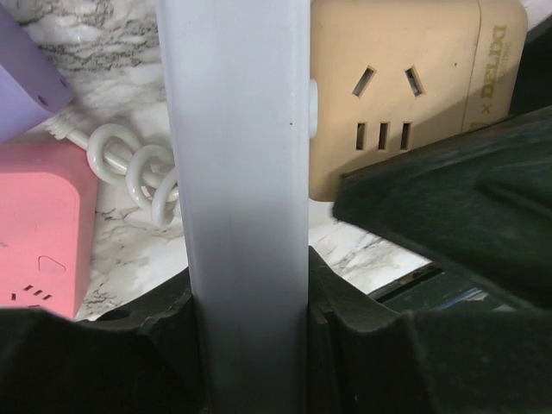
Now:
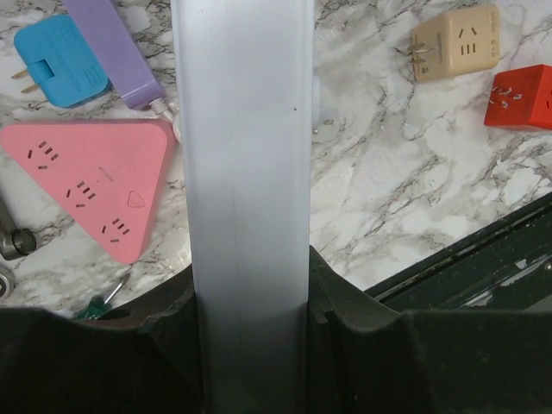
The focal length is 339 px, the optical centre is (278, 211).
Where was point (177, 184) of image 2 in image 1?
[114, 214]
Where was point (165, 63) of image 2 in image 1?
[58, 34]
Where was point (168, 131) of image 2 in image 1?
[78, 169]
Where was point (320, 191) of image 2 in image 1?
[314, 206]
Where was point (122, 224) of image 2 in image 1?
[40, 290]
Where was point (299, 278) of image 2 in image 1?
moved
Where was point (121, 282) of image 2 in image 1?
hidden
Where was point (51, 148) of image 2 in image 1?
out of view
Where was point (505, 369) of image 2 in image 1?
on the gripper
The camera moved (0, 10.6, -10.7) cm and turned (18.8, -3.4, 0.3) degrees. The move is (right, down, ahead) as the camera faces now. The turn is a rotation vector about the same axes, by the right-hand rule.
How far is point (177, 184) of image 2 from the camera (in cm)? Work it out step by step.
Match in image 1: (114, 214)
Lens distortion: small
With the camera's turn undone = (114, 214) rotated by (-18.8, 3.4, -0.3) degrees = (130, 329)
Disparity in y = 329 - 184 = 145 px
Pixels from centre = 329 - 211 = 118 px
Depth = (focal length * move down - pixels from centre * move ahead) / disparity = (339 * 10.6 - 118 * (-10.7)) / 145 = (3593.4 - (-1262.6)) / 145 = 4856 / 145 = 33.5 cm
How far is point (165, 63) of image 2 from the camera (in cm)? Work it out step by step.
Match in image 1: (58, 34)
Lens distortion: small
With the camera's turn undone = (58, 34) rotated by (-18.8, 3.4, -0.3) degrees = (105, 163)
Disparity in y = 163 - 63 = 100 px
Pixels from centre = 163 - 211 = -48 px
Depth = (focal length * move down - pixels from centre * move ahead) / disparity = (339 * 10.6 - (-48) * (-10.7)) / 100 = (3593.4 - 513.6) / 100 = 3079.8 / 100 = 30.8 cm
